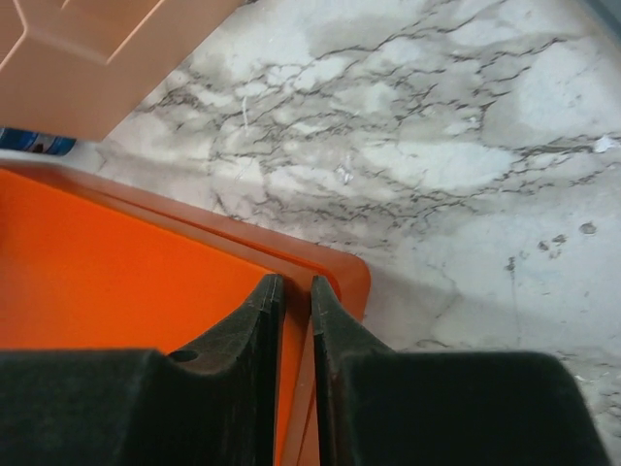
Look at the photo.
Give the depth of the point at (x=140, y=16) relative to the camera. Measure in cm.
I'd say 23.7 centimetres.
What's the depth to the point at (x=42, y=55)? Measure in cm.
21.0 centimetres.
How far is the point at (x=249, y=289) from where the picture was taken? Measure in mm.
I'd estimate 158 millimetres.
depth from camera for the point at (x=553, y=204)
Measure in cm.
The point at (x=553, y=204) sits about 17.5 centimetres away.
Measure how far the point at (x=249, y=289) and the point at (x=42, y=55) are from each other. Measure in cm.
The distance is about 18.3 centimetres.
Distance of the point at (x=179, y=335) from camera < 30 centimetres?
yes
